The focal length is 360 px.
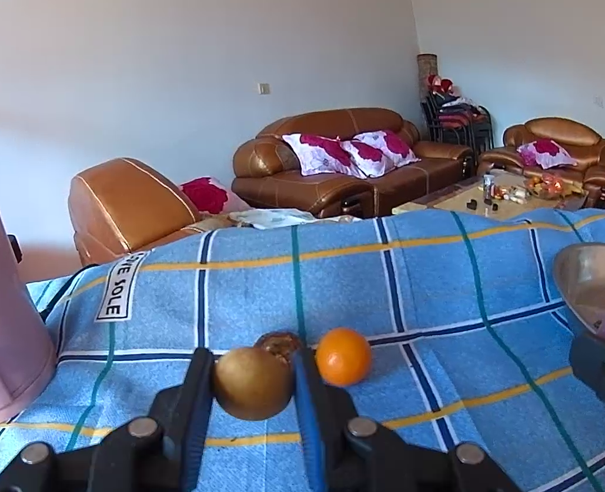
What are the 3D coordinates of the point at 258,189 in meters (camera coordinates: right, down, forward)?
(-0.290, -0.376, 2.376)

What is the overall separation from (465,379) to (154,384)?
22.0 centimetres

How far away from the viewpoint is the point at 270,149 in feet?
8.07

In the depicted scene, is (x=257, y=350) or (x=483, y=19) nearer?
(x=257, y=350)

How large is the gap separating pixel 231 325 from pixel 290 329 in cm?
4.6

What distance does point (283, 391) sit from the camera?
4.19 inches

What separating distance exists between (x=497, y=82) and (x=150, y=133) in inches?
146.54

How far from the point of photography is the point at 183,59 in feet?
7.19

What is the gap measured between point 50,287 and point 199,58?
240.9 cm

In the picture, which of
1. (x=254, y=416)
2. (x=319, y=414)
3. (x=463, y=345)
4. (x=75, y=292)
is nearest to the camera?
(x=319, y=414)

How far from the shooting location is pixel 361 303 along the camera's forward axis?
0.923 ft

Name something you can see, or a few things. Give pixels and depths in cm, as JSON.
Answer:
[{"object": "small brown fruit", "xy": [253, 384], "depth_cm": 10.2}, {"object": "brown wrinkly fruit", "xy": [277, 342], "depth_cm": 24.0}]

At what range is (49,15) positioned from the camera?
4.893 ft

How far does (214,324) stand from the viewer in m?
0.27

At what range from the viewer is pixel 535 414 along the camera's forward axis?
0.573 ft

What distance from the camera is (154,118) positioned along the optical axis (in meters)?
2.16

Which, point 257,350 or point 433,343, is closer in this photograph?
point 257,350

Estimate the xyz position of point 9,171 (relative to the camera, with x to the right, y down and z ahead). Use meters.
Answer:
(-1.714, -0.486, 1.584)
